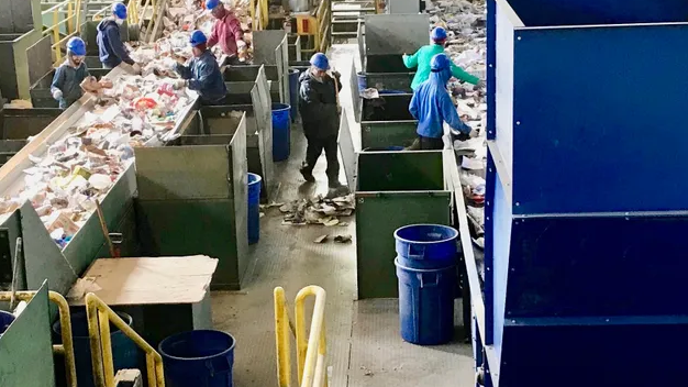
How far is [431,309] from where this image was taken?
827cm

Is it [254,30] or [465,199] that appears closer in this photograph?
[465,199]

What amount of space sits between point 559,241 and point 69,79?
853 cm

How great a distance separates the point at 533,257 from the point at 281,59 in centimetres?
999

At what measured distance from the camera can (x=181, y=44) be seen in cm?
1453

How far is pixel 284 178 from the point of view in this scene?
513 inches

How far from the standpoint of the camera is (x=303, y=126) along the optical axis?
12.2m

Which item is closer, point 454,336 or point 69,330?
point 69,330

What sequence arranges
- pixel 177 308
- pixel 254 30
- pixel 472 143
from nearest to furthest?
1. pixel 177 308
2. pixel 472 143
3. pixel 254 30

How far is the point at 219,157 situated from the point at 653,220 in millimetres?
5408

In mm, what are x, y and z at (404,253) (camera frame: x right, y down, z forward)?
(460, 451, 8247)

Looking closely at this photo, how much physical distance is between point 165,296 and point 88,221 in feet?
3.34

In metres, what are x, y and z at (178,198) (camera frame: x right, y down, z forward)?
(-1.37, 0.04, 9.19)

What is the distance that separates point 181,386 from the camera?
6977 millimetres

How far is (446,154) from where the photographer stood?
917 centimetres

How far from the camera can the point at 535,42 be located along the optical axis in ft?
13.1

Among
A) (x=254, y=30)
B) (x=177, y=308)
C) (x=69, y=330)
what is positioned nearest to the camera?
(x=69, y=330)

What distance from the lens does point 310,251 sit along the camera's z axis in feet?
35.0

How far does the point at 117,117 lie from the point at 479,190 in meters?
4.22

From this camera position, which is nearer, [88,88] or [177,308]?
[177,308]

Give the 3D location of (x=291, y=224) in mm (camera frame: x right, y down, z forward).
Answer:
(-537, 326, 11432)

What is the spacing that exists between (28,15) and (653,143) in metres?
13.4

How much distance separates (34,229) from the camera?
6680 mm
